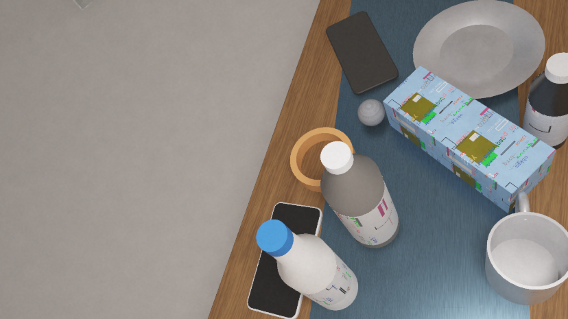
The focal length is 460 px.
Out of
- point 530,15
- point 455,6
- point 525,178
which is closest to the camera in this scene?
point 525,178

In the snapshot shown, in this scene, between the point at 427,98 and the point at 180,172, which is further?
the point at 180,172

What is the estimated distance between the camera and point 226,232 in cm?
140.0

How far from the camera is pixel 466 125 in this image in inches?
22.34

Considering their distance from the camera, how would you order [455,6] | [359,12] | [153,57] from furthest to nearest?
[153,57] > [359,12] > [455,6]

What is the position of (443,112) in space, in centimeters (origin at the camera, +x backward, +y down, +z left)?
(-58.6, -6.0, -20.3)

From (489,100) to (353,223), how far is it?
0.286 meters

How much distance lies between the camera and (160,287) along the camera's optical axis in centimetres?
139.8

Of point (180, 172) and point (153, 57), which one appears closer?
point (180, 172)

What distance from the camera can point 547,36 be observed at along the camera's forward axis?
65.6cm

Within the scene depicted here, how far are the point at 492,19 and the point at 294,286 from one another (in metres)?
0.504

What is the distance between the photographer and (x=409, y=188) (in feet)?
2.060

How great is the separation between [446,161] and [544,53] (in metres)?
0.219

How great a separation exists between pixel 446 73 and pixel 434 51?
0.046m

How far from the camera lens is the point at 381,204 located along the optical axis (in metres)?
0.506

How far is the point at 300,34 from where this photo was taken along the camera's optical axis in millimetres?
1651

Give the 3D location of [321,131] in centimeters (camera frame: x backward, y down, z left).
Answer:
(-68.9, -4.2, -5.6)

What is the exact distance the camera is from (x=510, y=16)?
2.219 feet

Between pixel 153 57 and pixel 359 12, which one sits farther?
pixel 153 57

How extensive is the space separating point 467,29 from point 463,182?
253 millimetres

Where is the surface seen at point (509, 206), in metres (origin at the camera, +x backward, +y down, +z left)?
(-0.550, 0.057, -0.270)

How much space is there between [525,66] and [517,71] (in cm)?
1.3

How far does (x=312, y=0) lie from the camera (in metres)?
1.704
